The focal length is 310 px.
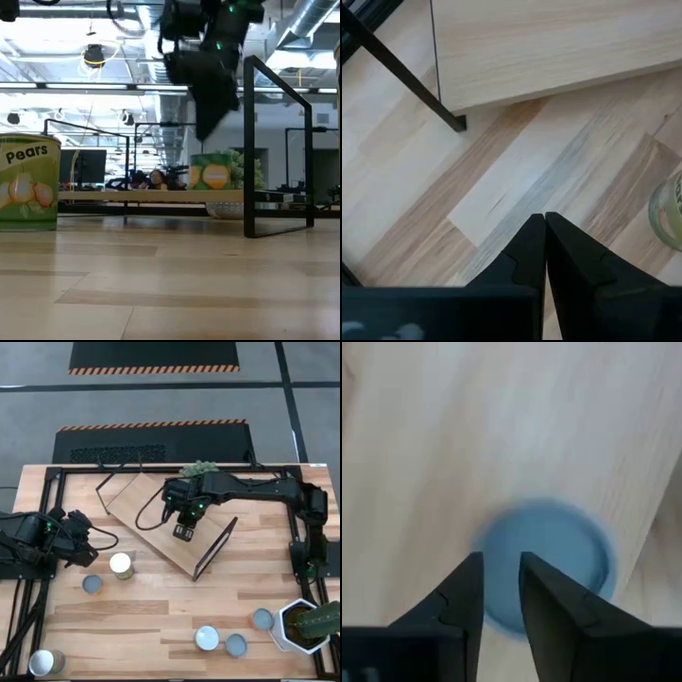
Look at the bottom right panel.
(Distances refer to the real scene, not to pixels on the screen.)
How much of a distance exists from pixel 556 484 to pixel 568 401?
5.1 centimetres

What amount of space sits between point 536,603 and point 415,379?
160 millimetres

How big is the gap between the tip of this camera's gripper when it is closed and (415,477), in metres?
0.10

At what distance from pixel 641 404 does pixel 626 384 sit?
1.6 cm

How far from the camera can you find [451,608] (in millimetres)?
64

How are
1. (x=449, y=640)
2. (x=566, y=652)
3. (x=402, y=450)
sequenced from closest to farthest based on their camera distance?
1. (x=449, y=640)
2. (x=566, y=652)
3. (x=402, y=450)

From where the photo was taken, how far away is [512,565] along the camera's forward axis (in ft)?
0.48

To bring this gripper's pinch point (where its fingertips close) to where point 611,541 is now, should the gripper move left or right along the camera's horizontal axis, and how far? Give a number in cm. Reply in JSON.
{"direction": "right", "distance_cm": 6.4}

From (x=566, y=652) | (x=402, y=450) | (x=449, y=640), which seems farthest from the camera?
(x=402, y=450)

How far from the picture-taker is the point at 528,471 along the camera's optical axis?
191mm

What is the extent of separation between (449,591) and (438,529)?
0.397 feet

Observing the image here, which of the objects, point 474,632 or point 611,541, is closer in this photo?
point 474,632

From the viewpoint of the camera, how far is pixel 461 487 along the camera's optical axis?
188mm

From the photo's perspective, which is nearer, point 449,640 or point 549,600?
point 449,640

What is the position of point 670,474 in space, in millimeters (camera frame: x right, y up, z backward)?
(95, 23, -199)

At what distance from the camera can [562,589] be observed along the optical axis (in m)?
0.08

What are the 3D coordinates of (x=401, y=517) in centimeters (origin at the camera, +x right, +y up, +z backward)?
(-7.0, -0.3, -18.6)

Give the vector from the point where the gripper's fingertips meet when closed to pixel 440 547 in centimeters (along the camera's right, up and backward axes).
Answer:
(-4.2, -0.3, -8.0)

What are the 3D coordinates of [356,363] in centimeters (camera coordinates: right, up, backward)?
(-11.8, 11.3, -21.9)

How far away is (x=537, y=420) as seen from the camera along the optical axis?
0.19 meters

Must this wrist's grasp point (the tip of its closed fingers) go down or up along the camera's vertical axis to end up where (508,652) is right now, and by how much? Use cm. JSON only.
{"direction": "down", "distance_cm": 7.2}

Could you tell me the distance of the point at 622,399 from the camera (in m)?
0.19

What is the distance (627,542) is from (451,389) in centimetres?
14.4

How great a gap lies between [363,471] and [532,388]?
11.6cm

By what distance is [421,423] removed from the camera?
0.18 metres

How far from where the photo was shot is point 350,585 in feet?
0.61
